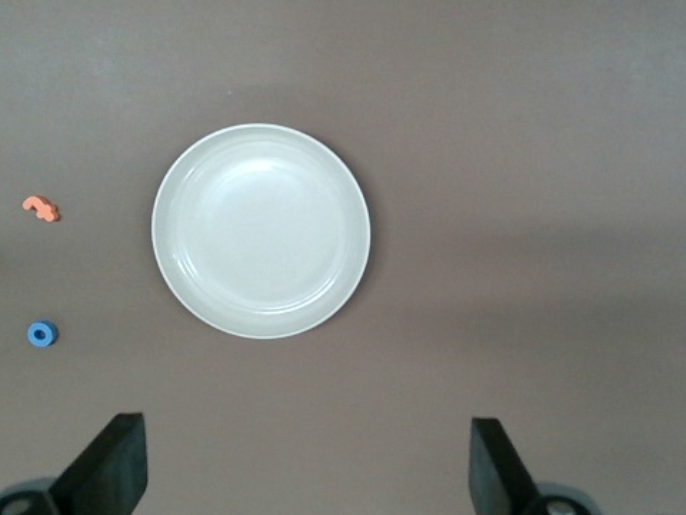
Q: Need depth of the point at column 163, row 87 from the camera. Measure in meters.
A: 0.500 m
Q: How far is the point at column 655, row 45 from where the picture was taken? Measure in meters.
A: 0.482 m
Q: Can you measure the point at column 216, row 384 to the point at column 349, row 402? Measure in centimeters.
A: 13.5 cm
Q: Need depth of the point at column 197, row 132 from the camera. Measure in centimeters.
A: 50.8 cm
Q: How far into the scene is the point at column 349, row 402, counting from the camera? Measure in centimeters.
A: 56.6 cm
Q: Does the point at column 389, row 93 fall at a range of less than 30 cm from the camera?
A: nope
